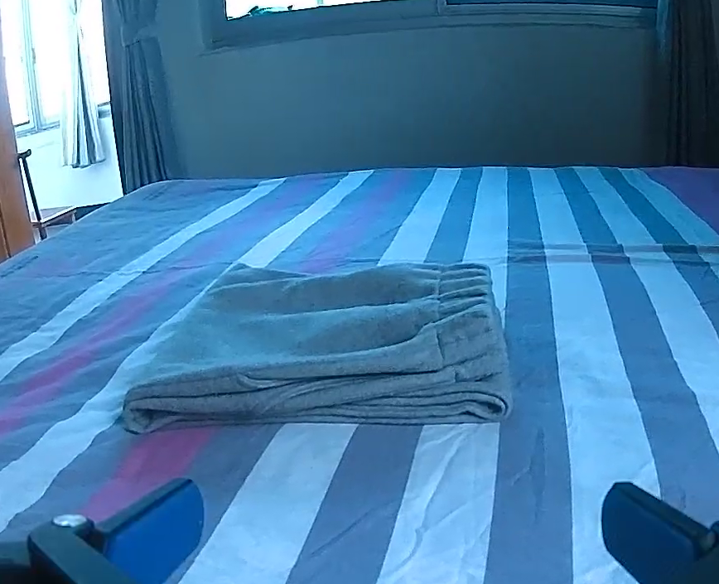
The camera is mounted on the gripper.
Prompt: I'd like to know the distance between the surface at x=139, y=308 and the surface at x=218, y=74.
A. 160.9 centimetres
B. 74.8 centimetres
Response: A.

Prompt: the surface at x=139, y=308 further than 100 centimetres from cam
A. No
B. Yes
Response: A.

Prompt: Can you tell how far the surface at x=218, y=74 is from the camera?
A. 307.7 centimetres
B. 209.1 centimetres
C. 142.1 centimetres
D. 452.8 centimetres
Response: B.

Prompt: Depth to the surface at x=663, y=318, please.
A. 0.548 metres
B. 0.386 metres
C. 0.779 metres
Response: A.

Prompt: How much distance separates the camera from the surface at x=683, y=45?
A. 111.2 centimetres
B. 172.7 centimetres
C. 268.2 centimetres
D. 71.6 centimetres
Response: B.

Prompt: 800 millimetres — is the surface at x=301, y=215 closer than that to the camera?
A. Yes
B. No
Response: B.

